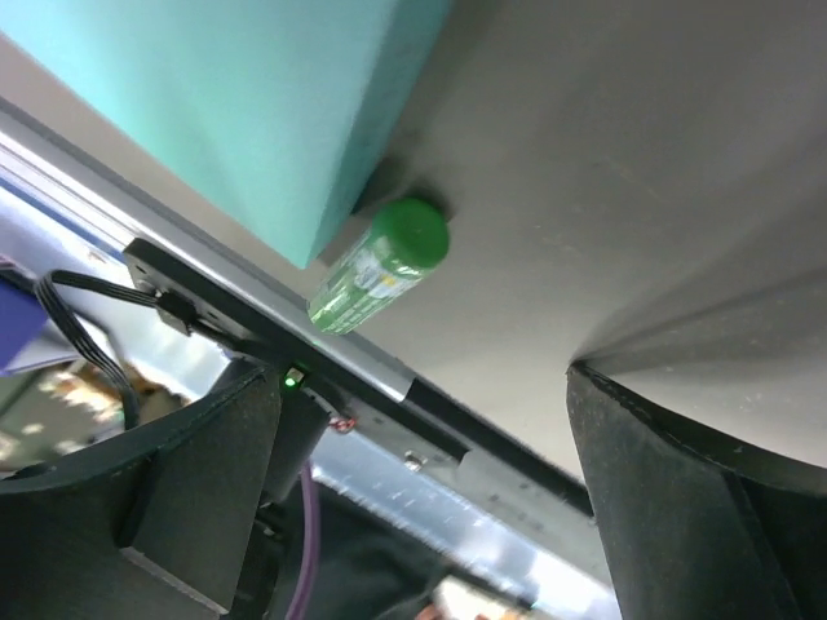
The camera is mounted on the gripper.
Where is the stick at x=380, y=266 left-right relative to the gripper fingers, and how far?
1.0 centimeters to the left.
